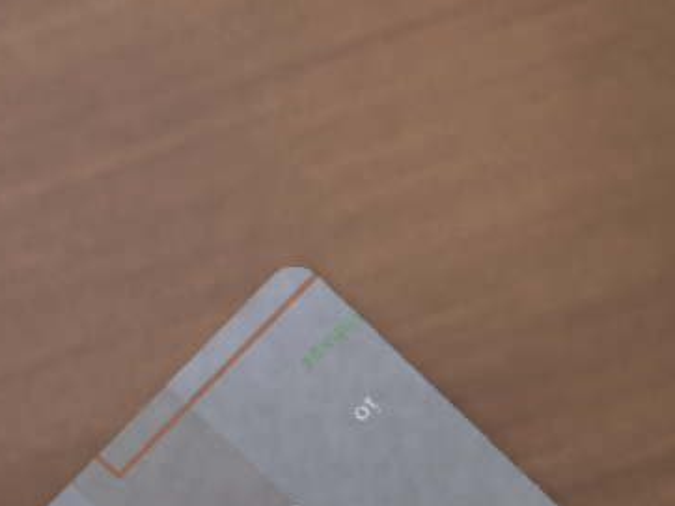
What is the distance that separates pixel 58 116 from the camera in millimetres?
101

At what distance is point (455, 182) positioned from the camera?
10.0 centimetres

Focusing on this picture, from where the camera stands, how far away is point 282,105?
100 millimetres

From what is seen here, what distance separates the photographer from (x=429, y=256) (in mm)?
101

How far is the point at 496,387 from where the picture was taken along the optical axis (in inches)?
4.00

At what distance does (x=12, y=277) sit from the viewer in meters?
0.103

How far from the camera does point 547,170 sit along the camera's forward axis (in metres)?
0.099

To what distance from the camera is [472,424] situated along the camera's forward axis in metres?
0.101
